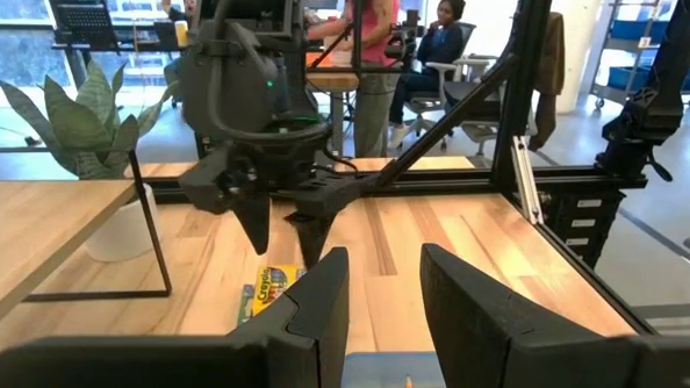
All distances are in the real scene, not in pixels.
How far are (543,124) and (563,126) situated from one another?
1.444m

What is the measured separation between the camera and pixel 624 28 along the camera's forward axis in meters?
3.586

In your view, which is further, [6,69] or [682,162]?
[6,69]

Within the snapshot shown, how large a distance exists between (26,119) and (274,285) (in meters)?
0.349

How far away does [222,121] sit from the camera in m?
0.269

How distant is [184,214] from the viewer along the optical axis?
0.602 metres

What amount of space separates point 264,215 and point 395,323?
18.2cm

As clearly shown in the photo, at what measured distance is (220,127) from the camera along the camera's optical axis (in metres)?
0.265

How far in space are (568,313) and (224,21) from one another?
1.452ft

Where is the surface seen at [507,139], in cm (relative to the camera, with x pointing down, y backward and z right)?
(-9.2, -63.6, 27.5)

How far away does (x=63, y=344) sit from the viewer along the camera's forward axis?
35mm

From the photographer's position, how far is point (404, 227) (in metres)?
0.573

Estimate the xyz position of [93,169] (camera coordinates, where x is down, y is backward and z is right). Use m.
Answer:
(-0.030, -0.445, -0.298)

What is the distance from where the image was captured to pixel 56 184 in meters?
0.363

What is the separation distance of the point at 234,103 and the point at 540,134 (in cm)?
254.1

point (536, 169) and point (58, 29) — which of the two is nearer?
point (536, 169)

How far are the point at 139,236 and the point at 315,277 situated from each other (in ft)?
1.592

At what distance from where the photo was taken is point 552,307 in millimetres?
419

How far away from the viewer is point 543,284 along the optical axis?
455 millimetres

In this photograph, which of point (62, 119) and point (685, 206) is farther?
point (685, 206)

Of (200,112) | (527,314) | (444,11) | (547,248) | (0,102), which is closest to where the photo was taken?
(527,314)

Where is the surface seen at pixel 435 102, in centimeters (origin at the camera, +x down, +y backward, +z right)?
(-71.3, -293.8, 70.2)

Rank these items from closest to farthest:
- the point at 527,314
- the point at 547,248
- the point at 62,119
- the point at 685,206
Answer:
the point at 527,314
the point at 62,119
the point at 547,248
the point at 685,206
